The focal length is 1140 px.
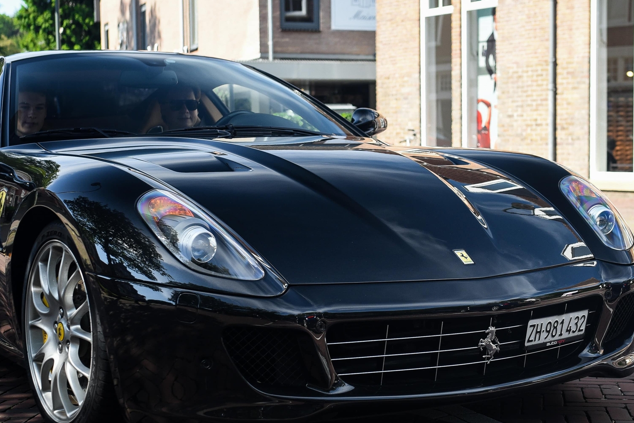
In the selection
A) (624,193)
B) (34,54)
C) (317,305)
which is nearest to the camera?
(317,305)

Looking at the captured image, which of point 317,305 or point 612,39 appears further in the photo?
point 612,39

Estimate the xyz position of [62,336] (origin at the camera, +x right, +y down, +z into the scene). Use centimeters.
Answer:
(-92, 45, 407)

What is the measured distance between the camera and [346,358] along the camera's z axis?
3.52 meters

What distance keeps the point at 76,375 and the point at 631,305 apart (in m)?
2.03

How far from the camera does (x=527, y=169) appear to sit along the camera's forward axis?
4614 mm

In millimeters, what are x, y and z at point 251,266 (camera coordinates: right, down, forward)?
(-206, 172, 3548)

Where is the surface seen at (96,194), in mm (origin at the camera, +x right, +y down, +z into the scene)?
(-759, -58, 3895)

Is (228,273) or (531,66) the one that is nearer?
(228,273)

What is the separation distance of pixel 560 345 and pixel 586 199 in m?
0.77

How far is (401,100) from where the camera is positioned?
23860 millimetres

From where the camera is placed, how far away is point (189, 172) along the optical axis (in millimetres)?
4019

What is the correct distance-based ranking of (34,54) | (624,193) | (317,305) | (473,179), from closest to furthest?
(317,305)
(473,179)
(34,54)
(624,193)

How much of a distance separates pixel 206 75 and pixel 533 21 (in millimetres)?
15651

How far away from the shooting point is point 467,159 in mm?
4667

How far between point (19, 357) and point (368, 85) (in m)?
29.6

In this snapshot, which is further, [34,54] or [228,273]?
[34,54]

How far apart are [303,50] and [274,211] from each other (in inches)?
1127

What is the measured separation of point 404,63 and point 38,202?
1999 centimetres

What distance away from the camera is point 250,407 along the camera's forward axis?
3.51 metres

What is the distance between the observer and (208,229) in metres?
3.65

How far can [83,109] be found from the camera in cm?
490

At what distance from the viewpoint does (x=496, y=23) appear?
68.8ft
